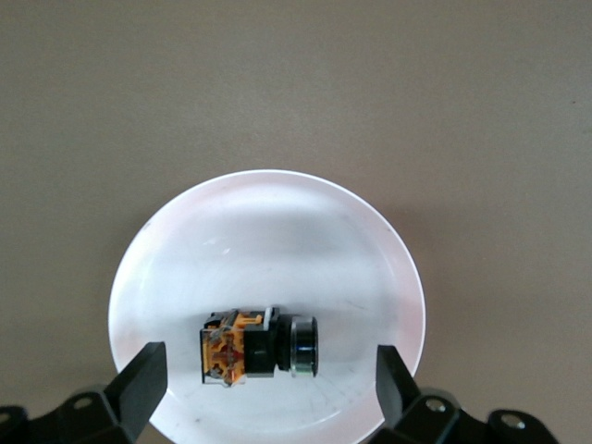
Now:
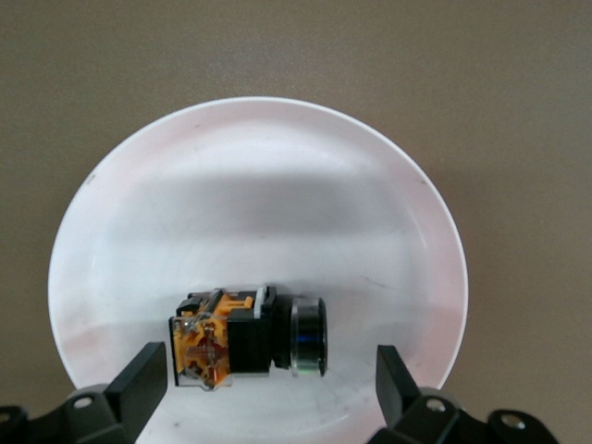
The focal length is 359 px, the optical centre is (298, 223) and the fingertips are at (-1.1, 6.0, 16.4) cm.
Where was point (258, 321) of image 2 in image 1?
[266, 332]
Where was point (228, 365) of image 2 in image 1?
[243, 367]
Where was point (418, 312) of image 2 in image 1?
[389, 329]
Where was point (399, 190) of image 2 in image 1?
[371, 233]
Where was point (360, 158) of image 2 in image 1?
[342, 210]
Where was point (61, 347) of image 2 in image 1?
[115, 353]
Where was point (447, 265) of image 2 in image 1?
[408, 292]
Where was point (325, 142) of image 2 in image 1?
[316, 199]
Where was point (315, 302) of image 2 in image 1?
[309, 319]
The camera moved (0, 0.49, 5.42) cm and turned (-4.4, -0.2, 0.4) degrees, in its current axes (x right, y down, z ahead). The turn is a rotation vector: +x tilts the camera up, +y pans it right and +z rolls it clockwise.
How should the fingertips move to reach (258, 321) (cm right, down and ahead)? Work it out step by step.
Same point in image 1: (266, 332)
Lens distortion: small
Corrected for the turn = (266, 332) rotated by (4.4, 0.2, -0.4) degrees = (269, 303)
Disparity in y = 303 - 321 = -18 px
Pixels from centre = 303 - 223 = 80 px
Depth = (focal length * move down - pixels from centre * move ahead) / disparity = (359 * 0.49 - 80 * 5.42) / (-18) = (175.91 - 433.6) / (-18) = -257.69 / (-18) = 14.3 cm
Right of the camera = (x - centre x) * depth / focal length = (258 - 298) * 14.3 / 359 = -1.6 cm
Down from the camera = (y - centre y) * depth / focal length = (321 - 223) * 14.3 / 359 = 3.9 cm
From the fingertips = (right, down, depth) - fingertips = (-1.6, 3.9, 14.3) - (-1.1, 6.0, 16.4) = (-0.5, -2.1, -2.1) cm
Between the fingers? no
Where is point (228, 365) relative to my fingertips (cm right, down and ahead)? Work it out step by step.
Same point in image 1: (243, 367)
Lens distortion: small
Corrected for the turn = (243, 367) rotated by (4.4, 0.2, -0.4) degrees = (247, 336)
Disparity in y = 336 - 365 = -29 px
Pixels from centre = 336 - 223 = 113 px
Depth = (focal length * move down - pixels from centre * move ahead) / disparity = (359 * 0.49 - 113 * 5.42) / (-29) = (175.91 - 612.46) / (-29) = -436.55 / (-29) = 15.1 cm
Right of the camera = (x - centre x) * depth / focal length = (228 - 298) * 15.1 / 359 = -2.9 cm
Down from the camera = (y - centre y) * depth / focal length = (365 - 223) * 15.1 / 359 = 6.0 cm
From the fingertips = (right, down, depth) - fingertips = (-2.9, 6.0, 15.1) - (-1.1, 6.0, 16.4) = (-1.8, 0.0, -1.3) cm
Between the fingers? yes
